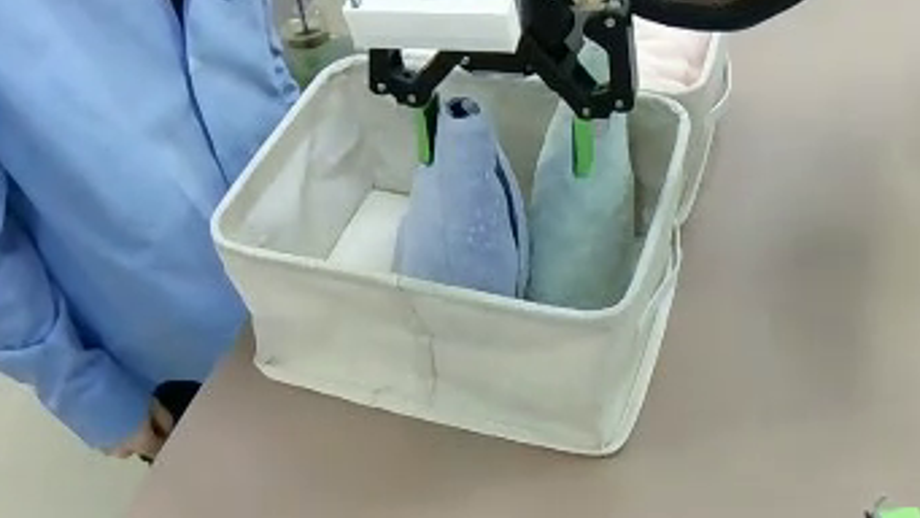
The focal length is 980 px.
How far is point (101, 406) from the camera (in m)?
0.87
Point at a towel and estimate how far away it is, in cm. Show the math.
Position in the image: (465, 227)
Opposite edges: (415, 182), (523, 206)
Span in the image = sqrt((523 - 415)^2 + (206 - 182)^2) = 111 px
True span: about 6.8 cm
Distance from the camera = focal length * true span / span in the image = 980 * 6.8 / 111 = 60.0 cm
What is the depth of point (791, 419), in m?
0.66
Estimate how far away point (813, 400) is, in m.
0.66
